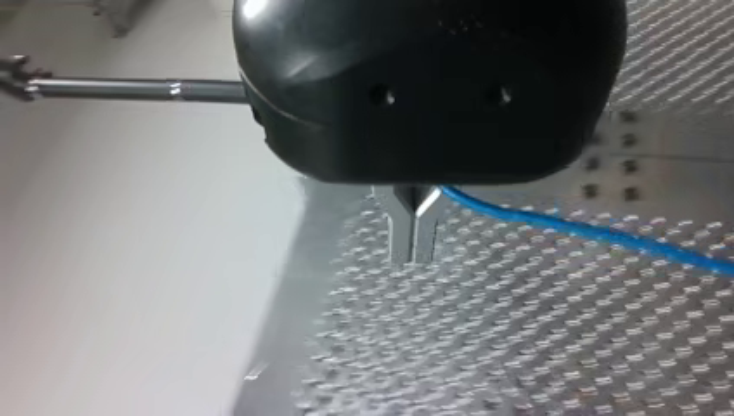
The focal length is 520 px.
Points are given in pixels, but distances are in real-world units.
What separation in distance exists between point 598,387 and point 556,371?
2.8 centimetres

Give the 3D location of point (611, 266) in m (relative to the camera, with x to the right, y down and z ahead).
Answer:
(0.184, 0.032, 0.406)

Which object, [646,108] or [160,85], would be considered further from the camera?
[160,85]

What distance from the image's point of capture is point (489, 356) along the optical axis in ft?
1.270

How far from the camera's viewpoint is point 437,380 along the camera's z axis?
38.5 cm

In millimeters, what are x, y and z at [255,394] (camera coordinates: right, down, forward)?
(-91, 132, 409)

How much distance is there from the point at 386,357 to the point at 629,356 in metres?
0.171

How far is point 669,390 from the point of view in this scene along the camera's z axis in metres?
0.350

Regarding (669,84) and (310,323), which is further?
(669,84)

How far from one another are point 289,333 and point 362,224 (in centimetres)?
11.7

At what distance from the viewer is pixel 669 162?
1.474ft

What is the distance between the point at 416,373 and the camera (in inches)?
15.39

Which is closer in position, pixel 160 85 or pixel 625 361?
pixel 625 361

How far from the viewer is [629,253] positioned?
408 mm

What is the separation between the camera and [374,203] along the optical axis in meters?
0.491

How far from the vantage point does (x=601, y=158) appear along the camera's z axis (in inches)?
18.34

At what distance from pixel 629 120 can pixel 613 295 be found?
181 mm

